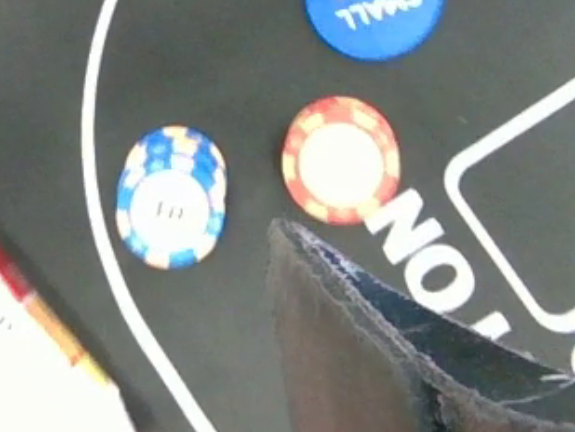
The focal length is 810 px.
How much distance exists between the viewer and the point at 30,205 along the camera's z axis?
30.7 centimetres

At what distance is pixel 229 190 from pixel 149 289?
1.93 inches

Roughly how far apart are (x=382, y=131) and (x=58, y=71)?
124mm

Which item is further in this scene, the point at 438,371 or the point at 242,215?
the point at 242,215

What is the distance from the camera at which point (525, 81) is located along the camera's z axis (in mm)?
310

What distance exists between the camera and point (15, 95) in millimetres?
303

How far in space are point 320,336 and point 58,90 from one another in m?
0.22

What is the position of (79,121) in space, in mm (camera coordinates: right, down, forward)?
(-81, -36, 305)

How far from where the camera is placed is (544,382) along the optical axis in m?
0.09

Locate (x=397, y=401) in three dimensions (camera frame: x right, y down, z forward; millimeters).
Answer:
(11, 19, 90)

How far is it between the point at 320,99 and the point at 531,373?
0.725 ft

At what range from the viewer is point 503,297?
0.32 metres

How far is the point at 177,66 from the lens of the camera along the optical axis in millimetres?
305

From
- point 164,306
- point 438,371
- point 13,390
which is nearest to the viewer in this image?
point 438,371

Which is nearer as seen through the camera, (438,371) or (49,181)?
(438,371)

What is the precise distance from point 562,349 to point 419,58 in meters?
0.12

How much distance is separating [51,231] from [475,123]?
0.538 ft

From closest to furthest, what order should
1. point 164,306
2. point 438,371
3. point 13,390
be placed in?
point 438,371 < point 13,390 < point 164,306

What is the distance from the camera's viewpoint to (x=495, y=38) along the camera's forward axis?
1.012 feet

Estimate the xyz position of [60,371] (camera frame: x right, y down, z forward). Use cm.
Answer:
(-8.3, 5.7, 29.3)

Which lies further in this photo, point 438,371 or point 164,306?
point 164,306

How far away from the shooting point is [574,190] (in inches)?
12.39

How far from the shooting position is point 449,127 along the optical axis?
1.020ft
